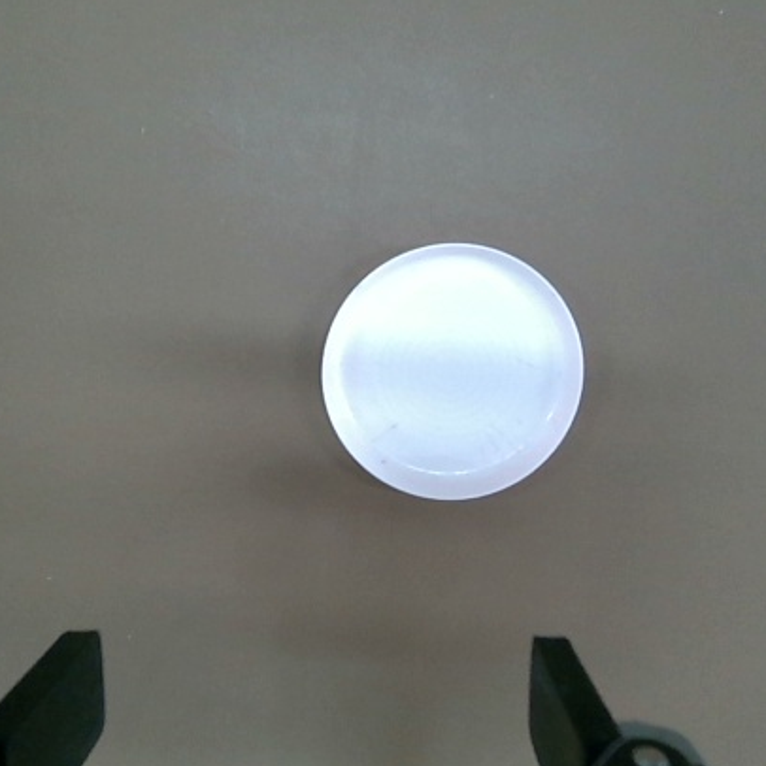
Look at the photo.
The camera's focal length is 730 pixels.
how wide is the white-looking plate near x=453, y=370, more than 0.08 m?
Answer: yes
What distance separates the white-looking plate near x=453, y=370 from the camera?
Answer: roughly 0.532 m
